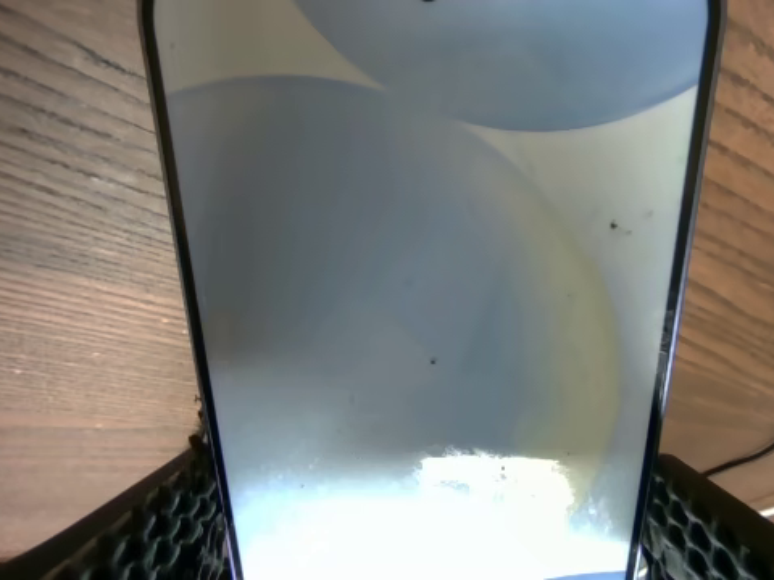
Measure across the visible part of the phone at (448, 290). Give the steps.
True size ≈ 7.6 cm
Edges: (184, 290), (684, 290)
Size in pixels = 684 - 184 = 500 px
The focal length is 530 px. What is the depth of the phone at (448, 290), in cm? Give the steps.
Depth = focal length * true size / size in pixels = 530 * 7.6 / 500 = 8.1 cm
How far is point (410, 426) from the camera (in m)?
0.09
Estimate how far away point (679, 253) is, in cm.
7.9
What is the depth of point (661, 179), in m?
0.07
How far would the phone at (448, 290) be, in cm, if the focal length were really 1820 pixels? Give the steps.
Depth = focal length * true size / size in pixels = 1820 * 7.6 / 500 = 27.7 cm
